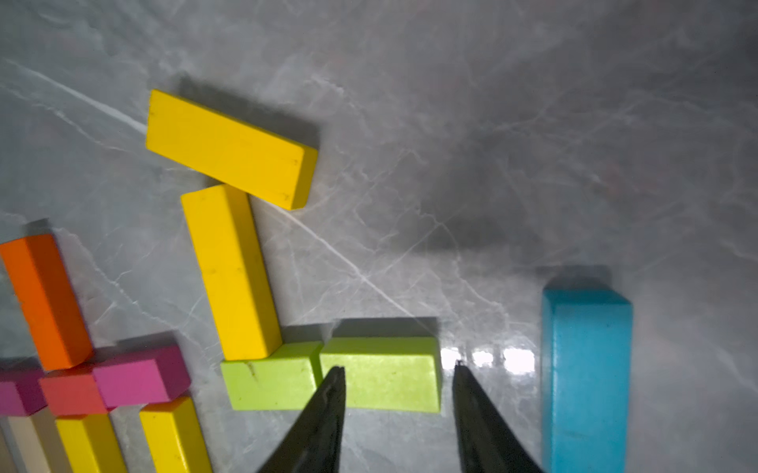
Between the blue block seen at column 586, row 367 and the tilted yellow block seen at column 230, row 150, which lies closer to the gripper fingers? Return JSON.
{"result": "blue block"}
